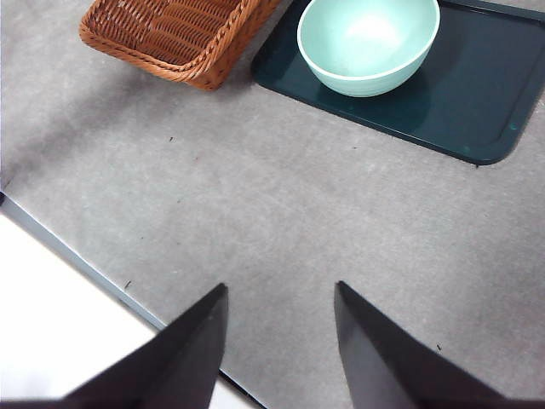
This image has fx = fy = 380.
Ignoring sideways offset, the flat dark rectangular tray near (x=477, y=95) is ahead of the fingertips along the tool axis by 25.0 cm.
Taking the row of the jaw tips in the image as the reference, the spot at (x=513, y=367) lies below it.
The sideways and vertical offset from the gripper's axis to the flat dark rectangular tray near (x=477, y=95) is 17.5 cm right and 3.8 cm up.
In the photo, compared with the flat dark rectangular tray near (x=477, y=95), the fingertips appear lower.
